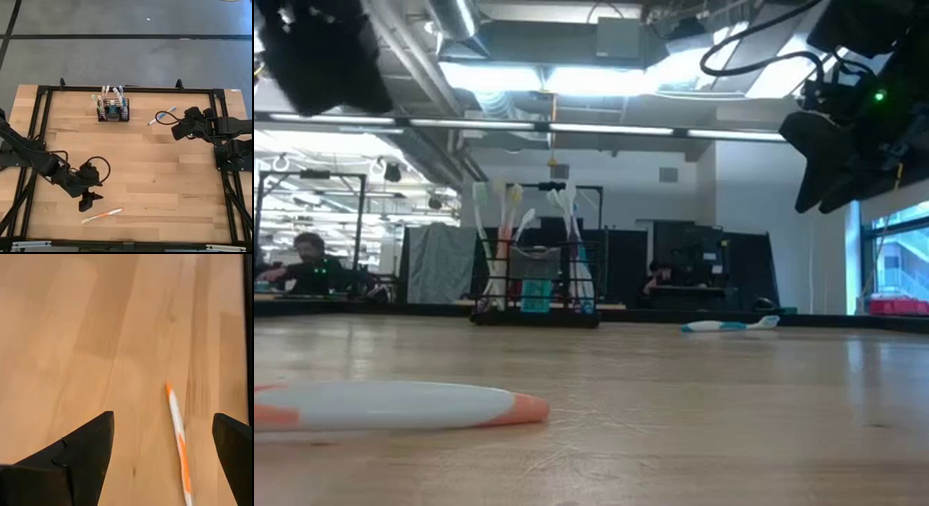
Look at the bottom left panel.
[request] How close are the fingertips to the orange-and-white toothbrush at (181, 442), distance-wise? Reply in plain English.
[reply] 15.1 cm in a straight line.
